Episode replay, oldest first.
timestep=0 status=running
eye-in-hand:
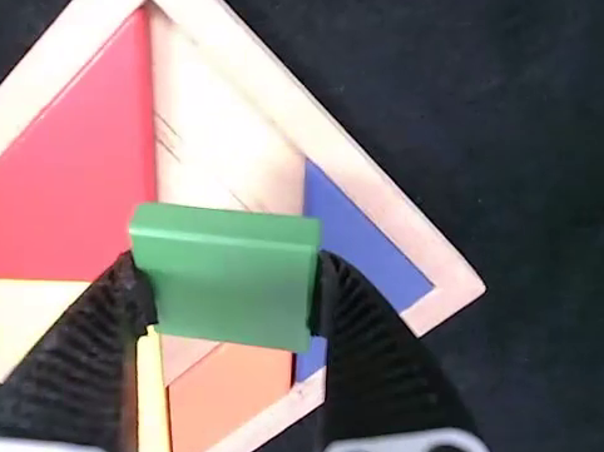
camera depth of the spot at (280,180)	14.4 cm
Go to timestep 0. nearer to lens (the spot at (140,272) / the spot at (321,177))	the spot at (140,272)
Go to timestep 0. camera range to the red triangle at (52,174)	13.5 cm
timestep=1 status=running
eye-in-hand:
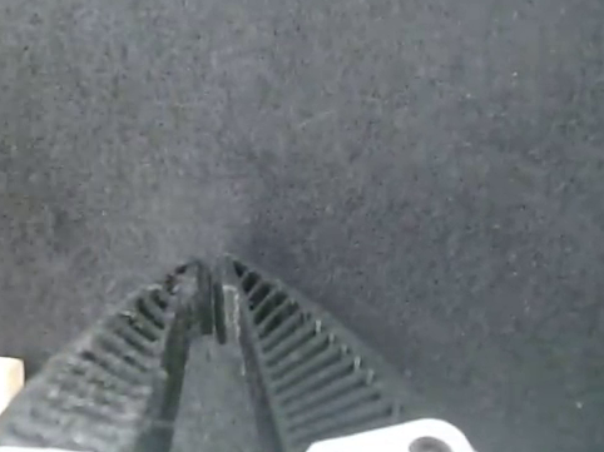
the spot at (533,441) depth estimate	14.5 cm
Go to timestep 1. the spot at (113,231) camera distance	13.8 cm
